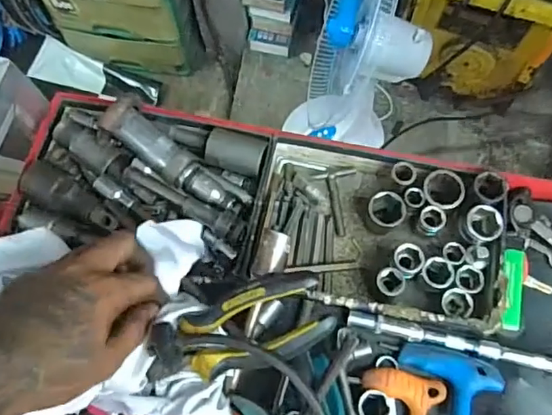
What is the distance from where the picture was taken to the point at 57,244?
44.0cm

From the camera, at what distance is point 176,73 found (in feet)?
5.395

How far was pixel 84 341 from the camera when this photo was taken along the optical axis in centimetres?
30.5

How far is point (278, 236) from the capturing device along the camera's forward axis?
38.0 centimetres

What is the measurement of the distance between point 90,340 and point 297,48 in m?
1.363

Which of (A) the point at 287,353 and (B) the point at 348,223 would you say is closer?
(A) the point at 287,353

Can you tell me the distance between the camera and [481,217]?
45.3 centimetres

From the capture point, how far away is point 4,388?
10.93 inches

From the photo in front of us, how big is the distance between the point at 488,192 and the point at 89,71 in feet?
4.890

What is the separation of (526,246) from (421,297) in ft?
0.352

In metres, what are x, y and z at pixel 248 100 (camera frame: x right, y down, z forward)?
(-0.083, -0.317, 1.515)

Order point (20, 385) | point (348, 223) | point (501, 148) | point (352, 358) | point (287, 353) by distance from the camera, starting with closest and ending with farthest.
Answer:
point (20, 385) → point (287, 353) → point (352, 358) → point (348, 223) → point (501, 148)

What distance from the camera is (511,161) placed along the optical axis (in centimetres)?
144.7

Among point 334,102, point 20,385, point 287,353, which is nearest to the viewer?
point 20,385

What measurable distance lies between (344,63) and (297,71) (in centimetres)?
34.3

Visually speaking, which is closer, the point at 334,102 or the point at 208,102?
the point at 334,102

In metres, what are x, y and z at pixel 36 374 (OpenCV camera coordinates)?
(-0.133, 0.092, 0.283)

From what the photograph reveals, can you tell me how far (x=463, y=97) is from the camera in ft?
4.429

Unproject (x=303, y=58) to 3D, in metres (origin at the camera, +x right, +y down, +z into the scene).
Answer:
(0.083, -0.454, 1.545)

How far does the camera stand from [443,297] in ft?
1.429

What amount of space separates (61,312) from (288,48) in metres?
1.348

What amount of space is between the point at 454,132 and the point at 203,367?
1.257m

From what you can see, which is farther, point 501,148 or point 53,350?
point 501,148
